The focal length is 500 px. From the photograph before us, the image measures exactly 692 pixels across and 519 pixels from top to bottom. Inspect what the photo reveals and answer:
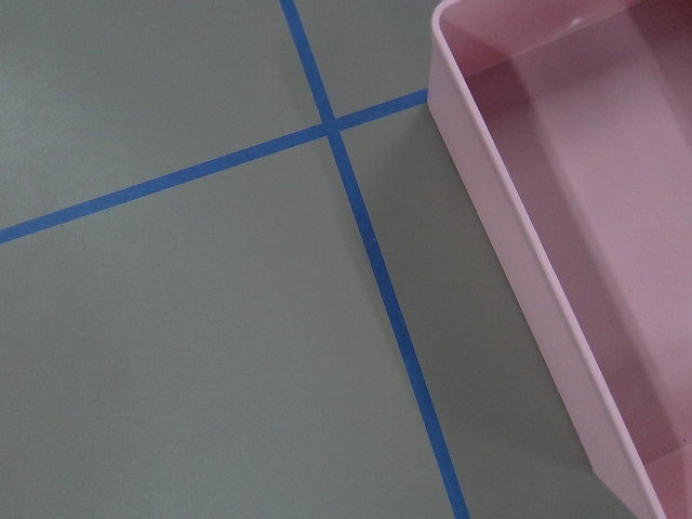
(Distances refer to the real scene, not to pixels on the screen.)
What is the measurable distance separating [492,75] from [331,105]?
11.9cm

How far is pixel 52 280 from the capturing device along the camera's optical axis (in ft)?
1.204

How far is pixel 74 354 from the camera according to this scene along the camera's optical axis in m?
0.362

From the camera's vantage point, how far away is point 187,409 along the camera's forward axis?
358 millimetres

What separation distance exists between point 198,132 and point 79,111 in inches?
3.62

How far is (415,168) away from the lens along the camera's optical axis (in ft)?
1.204

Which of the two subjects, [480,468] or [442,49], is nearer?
[442,49]

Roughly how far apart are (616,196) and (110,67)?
38.4 centimetres

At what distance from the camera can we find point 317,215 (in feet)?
1.201

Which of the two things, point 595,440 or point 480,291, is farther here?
point 480,291

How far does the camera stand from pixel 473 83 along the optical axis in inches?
14.44

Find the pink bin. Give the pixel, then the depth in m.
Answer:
[518,243], 0.288 m

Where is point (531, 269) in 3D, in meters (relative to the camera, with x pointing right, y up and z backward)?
(0.105, -0.004, -0.286)

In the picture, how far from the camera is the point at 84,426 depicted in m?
0.358

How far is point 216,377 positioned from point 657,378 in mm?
310

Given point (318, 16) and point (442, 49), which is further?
point (318, 16)

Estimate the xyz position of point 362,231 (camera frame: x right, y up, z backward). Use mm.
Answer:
(12, 22, -365)

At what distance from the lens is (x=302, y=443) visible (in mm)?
354
